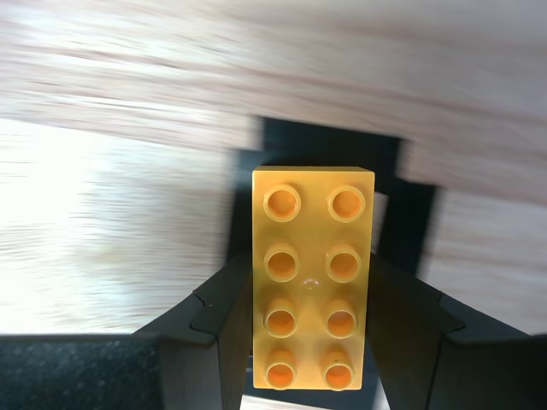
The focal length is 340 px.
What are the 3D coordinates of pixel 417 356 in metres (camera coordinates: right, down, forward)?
(0.028, 0.031, 0.068)

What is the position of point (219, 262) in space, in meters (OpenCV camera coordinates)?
(-0.022, 0.021, 0.122)

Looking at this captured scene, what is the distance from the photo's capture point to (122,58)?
0.364 ft

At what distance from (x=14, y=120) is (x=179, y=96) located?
2.34 inches

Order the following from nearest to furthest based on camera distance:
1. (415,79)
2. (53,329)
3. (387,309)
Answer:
(387,309), (415,79), (53,329)

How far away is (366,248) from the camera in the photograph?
9.2 cm

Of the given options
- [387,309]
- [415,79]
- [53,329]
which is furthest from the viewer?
[53,329]

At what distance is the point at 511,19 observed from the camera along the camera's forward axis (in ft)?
0.342

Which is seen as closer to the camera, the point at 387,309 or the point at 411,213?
the point at 387,309

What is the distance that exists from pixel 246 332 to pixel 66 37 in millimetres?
111

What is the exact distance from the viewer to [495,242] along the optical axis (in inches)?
4.59

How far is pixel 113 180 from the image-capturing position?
0.119 m

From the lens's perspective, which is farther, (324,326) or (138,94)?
(138,94)

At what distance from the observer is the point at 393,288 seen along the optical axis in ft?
0.254

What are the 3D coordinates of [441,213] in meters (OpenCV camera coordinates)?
(0.056, 0.003, 0.116)

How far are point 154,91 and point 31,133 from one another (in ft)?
0.154

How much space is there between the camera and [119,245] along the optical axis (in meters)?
0.123

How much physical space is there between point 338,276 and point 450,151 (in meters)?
0.060

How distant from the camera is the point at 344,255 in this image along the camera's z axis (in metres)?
0.092

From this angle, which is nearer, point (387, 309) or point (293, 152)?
point (387, 309)

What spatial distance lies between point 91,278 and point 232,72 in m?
0.091

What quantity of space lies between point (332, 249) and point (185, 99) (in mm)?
69

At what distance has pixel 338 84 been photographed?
0.110 m
